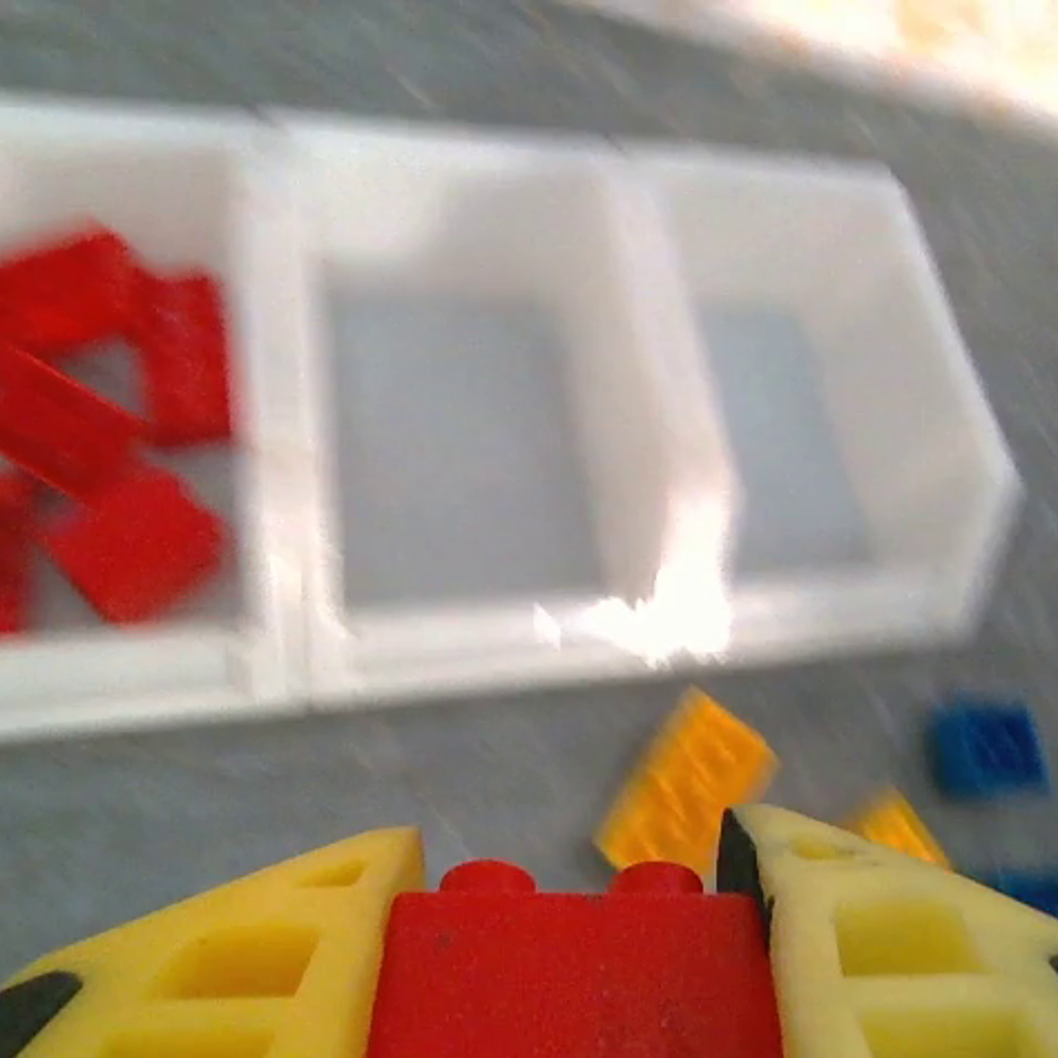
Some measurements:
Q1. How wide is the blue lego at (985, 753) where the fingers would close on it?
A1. approximately 4.0 centimetres

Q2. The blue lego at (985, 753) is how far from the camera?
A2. approximately 32.6 centimetres

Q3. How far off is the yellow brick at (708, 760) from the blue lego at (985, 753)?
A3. approximately 11.3 centimetres

